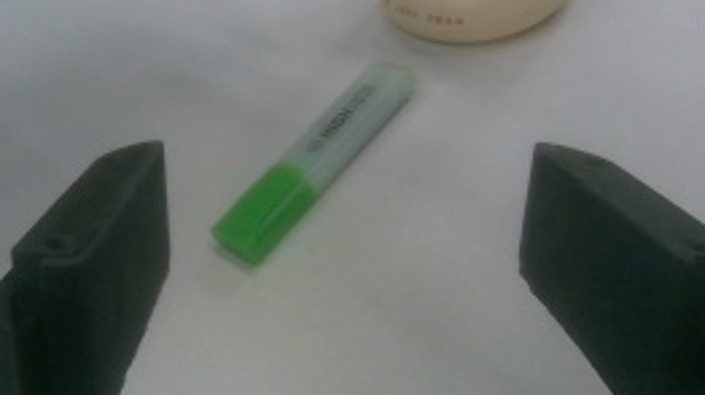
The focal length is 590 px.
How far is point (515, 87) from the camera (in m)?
0.27
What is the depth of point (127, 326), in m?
0.08
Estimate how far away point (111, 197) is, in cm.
8.2
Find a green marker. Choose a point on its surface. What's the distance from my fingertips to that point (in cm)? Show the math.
Where the fingertips would meet: pixel (338, 174), depth ≈ 11.2 cm
Green marker: pixel (286, 189), depth ≈ 23.5 cm
Forward = object depth - fingertip depth = 23.5 - 11.2 = 12.3 cm
Right of the fingertips ≈ -1.1 cm
Down from the fingertips ≈ 1.3 cm
Straight-line distance = √(forward² + right² + down²) = √(12.3² + (-1.1)² + 1.3²) = 12.4 cm
